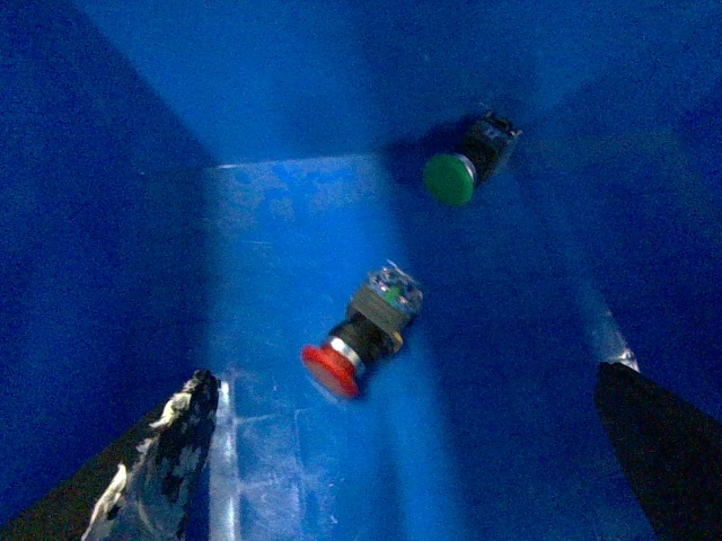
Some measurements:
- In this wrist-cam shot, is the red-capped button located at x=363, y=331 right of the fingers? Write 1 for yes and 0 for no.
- 0
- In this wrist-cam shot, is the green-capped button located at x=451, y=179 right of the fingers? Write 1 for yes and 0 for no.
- 1
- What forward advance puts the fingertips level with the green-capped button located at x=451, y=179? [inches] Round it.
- 8 in.
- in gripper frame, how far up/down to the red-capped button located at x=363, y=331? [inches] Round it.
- Down by 3 in.
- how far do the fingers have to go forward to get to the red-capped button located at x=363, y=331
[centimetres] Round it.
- 12 cm.
